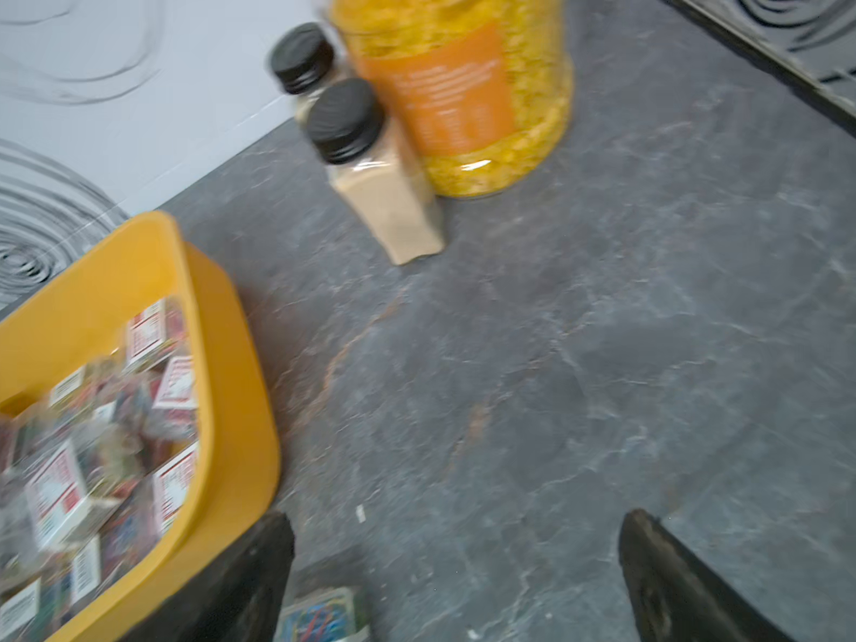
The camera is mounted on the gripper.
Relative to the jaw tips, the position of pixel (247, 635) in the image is lower.
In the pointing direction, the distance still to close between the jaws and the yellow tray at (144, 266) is 8.6 inches.
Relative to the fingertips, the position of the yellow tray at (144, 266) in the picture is higher.
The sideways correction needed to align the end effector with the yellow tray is 10.1 inches to the left.
